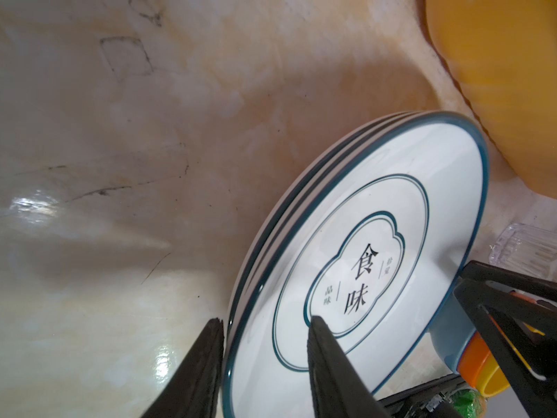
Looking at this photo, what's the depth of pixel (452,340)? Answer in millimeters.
275 millimeters.
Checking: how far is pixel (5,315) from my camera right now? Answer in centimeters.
8.1 centimeters.
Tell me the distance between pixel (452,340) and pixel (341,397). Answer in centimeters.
28.9 centimeters.
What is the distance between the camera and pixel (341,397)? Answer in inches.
2.4 inches.
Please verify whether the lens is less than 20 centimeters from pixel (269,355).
Yes.
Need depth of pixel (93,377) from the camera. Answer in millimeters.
108 millimeters.
